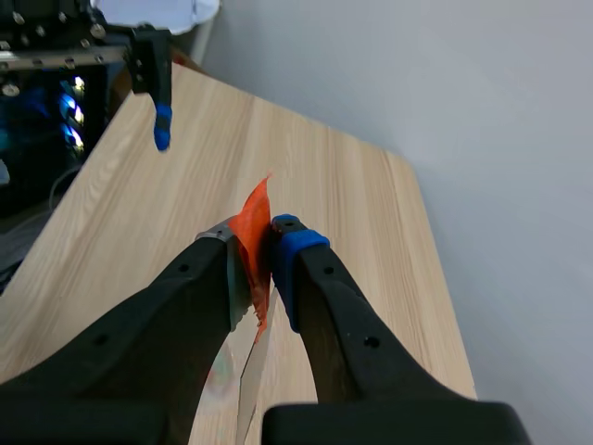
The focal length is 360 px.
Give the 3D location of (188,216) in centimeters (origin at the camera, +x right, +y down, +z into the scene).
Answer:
(-15.5, -0.5, 49.5)

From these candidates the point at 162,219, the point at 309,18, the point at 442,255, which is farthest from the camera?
the point at 442,255

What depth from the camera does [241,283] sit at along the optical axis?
114 mm

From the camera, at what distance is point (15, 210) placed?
1.056 metres

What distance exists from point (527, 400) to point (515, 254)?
427mm

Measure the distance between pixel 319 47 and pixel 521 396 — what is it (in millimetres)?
1011

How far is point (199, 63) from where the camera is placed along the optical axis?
104.0 centimetres

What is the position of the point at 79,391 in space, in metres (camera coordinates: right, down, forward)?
(-0.032, 0.025, 0.051)

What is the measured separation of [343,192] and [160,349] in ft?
2.003

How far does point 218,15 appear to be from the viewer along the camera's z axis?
970 millimetres

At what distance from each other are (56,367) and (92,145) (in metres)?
1.349

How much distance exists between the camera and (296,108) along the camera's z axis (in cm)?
94.7

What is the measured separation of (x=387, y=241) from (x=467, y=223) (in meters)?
0.295

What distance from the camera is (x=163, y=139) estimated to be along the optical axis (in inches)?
10.41

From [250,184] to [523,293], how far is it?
665 millimetres

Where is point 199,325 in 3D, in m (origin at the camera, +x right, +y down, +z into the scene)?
(-0.025, 0.026, 0.088)

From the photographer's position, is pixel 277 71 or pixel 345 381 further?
pixel 277 71

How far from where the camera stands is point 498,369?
0.930 metres

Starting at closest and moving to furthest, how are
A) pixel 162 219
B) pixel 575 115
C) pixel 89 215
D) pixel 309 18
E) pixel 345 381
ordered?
1. pixel 345 381
2. pixel 89 215
3. pixel 162 219
4. pixel 575 115
5. pixel 309 18

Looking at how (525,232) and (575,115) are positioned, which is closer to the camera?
(575,115)

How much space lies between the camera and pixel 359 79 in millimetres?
821

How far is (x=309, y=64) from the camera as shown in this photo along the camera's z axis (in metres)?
0.876

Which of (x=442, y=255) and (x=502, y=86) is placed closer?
(x=502, y=86)
